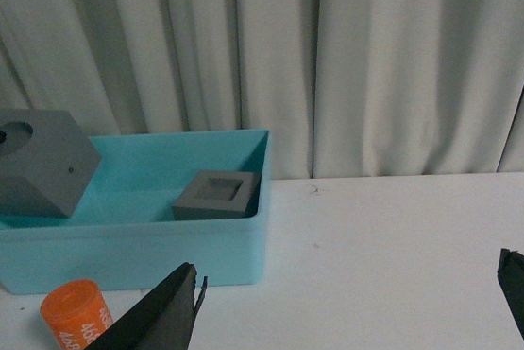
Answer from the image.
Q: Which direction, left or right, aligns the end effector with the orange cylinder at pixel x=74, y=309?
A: Left.
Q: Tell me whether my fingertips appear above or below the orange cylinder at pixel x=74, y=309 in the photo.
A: Above.
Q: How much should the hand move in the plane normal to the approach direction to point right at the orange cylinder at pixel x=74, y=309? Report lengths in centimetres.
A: Left 20.5 cm; down 18.7 cm.
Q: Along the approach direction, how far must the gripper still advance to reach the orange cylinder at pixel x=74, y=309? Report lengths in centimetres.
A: 14.6 cm.
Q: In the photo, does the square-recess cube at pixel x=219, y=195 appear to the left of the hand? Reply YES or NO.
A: YES.
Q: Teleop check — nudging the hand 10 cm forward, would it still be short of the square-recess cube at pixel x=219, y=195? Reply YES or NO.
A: YES.
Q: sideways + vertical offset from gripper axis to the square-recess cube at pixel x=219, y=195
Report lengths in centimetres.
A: Left 11.3 cm; down 18.1 cm.
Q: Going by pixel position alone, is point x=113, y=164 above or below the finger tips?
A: Above.
